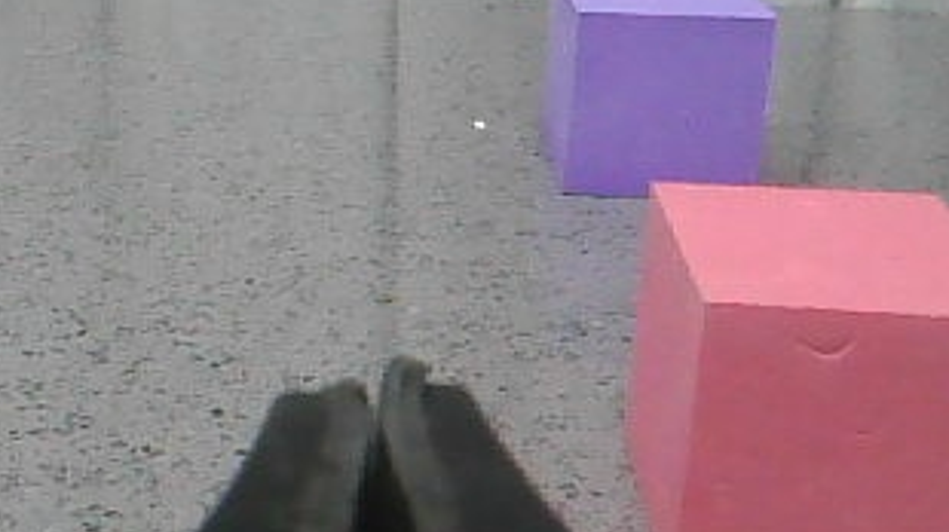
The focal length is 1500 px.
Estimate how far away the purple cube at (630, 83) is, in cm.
47.0
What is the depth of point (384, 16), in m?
0.682
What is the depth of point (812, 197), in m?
0.308
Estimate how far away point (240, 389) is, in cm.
34.5
